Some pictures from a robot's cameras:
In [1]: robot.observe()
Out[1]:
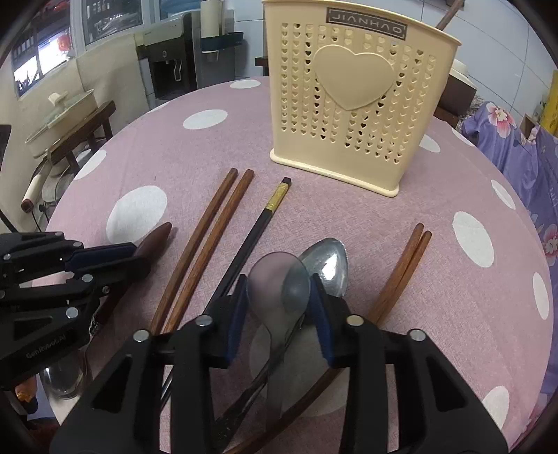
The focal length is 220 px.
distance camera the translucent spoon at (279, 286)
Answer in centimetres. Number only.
11.2
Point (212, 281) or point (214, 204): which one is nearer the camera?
point (212, 281)
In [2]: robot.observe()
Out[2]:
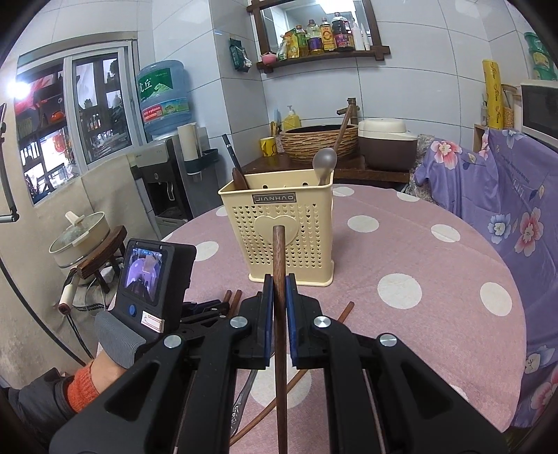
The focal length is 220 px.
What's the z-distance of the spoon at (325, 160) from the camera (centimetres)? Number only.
26.6
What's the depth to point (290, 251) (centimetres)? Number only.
28.8
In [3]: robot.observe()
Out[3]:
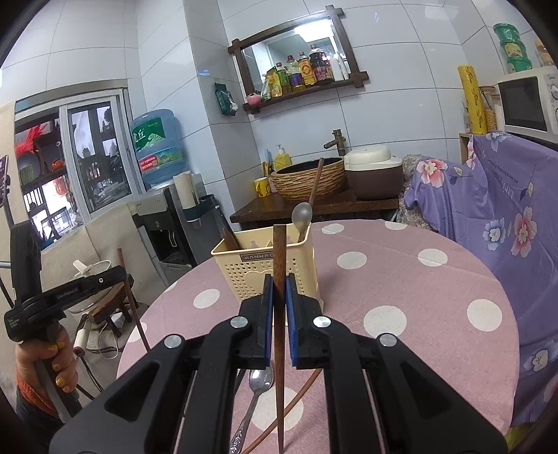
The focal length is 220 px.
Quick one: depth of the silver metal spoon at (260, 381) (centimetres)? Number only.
22.7
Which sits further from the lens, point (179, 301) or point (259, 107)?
point (259, 107)
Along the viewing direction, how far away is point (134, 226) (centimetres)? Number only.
104.2
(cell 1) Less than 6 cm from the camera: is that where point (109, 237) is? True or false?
False
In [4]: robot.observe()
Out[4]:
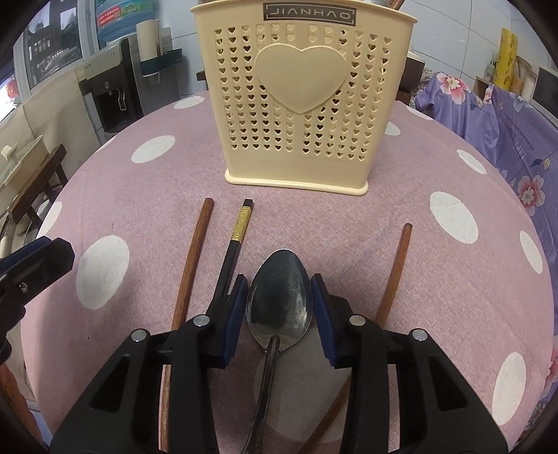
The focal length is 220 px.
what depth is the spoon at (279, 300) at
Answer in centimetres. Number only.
10.5
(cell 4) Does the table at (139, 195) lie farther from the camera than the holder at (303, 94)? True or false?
True
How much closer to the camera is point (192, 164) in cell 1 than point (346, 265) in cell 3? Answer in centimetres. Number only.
24.2
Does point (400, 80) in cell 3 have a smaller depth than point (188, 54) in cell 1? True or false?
False
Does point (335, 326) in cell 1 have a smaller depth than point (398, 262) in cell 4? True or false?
True
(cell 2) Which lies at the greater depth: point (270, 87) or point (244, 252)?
point (270, 87)
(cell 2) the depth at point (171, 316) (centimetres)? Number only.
14.6
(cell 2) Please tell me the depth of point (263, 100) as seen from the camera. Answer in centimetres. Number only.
117.3
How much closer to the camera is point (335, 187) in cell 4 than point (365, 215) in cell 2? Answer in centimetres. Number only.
28.0
